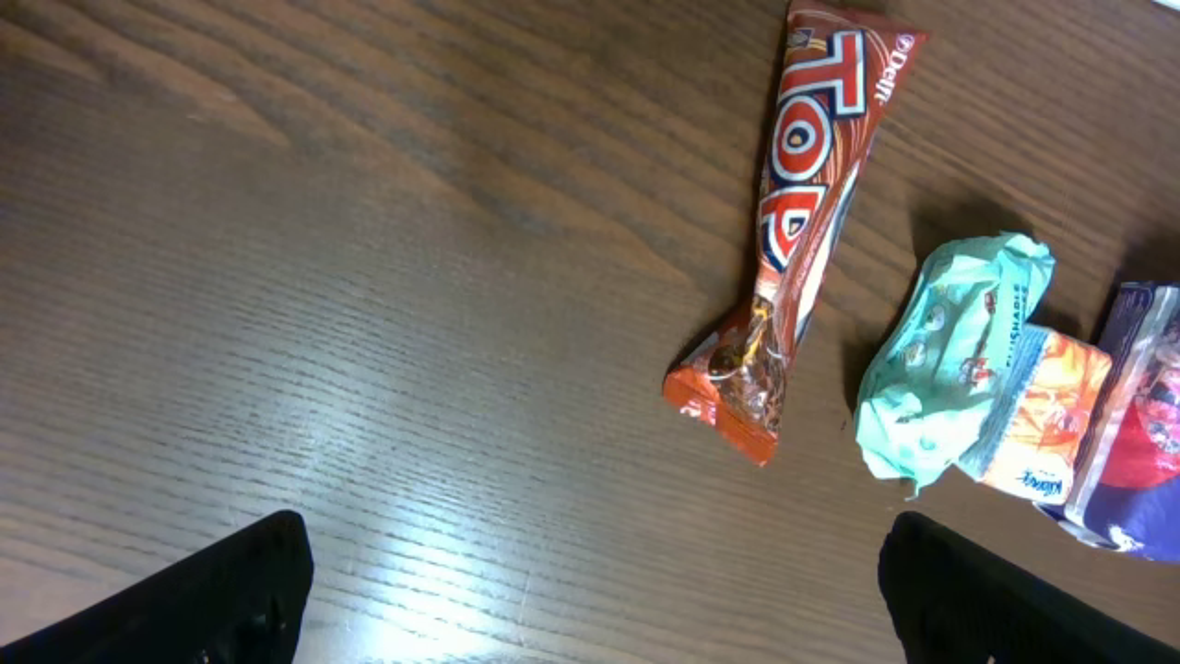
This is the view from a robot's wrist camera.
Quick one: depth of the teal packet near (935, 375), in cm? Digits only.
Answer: 24.2
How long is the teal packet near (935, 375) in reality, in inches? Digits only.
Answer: 4.4
